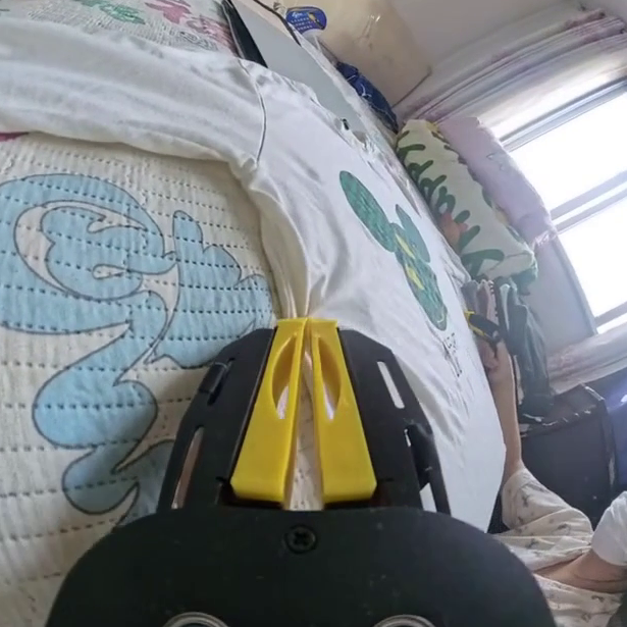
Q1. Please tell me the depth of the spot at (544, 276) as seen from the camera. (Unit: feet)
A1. 5.3 feet

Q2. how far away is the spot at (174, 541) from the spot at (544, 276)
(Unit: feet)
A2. 7.5 feet

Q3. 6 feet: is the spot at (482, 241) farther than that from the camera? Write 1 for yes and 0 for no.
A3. 0

